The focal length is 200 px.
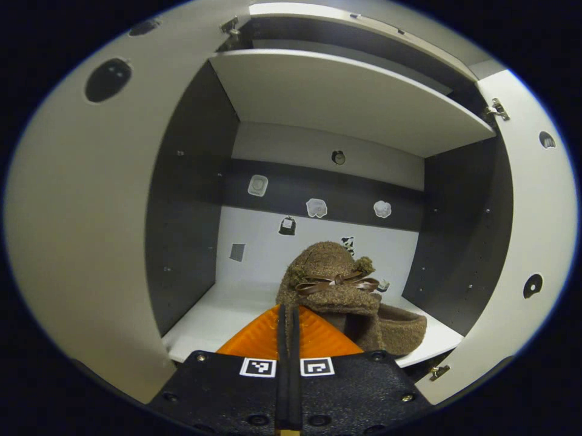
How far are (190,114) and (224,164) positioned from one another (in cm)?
18.7

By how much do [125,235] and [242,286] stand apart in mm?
359

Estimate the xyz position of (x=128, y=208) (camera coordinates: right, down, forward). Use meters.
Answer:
(-0.124, -0.009, 0.108)

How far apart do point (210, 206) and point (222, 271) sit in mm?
188

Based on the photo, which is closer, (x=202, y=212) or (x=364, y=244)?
(x=202, y=212)

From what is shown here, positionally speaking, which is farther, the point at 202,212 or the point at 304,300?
the point at 202,212

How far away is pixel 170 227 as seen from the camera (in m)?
0.200

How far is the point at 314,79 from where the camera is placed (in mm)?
220

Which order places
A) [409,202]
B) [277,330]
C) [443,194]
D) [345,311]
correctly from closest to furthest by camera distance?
1. [277,330]
2. [345,311]
3. [443,194]
4. [409,202]

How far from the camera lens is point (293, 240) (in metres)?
0.422

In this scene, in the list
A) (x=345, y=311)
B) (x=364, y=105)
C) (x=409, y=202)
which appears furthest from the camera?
(x=409, y=202)

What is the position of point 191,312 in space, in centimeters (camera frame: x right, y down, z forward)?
(-16.8, 18.2, 26.1)

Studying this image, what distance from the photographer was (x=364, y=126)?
34.6 centimetres

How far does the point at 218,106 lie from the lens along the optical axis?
25.5 cm

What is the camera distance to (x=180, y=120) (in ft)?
0.540

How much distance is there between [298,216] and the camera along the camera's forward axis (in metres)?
0.418

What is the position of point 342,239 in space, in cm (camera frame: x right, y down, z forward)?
(11.6, 5.5, 42.5)

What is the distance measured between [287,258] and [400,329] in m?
0.296

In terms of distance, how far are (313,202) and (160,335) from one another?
39.5 cm

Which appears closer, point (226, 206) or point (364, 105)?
point (364, 105)

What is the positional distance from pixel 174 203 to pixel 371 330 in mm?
254

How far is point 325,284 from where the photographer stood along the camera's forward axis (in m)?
0.142

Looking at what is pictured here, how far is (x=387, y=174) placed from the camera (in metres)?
0.418
